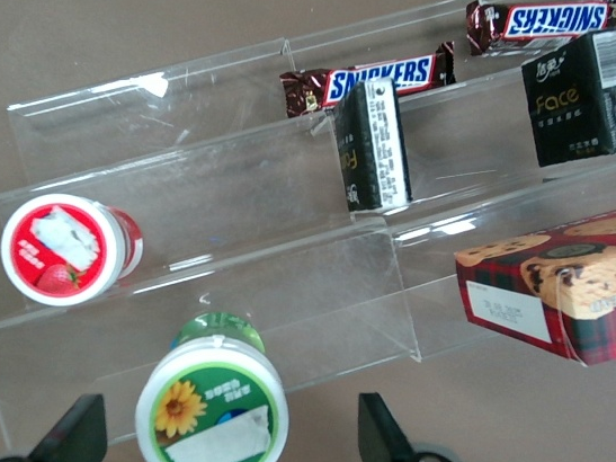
For the jaws to reach the red gum at <67, 250>, they need to travel 83 mm left, 46 mm up and 57 mm forward.
For the jaws to reach the green gum at <211, 412>, they need to travel 8 mm left, 4 mm down and 3 mm back.
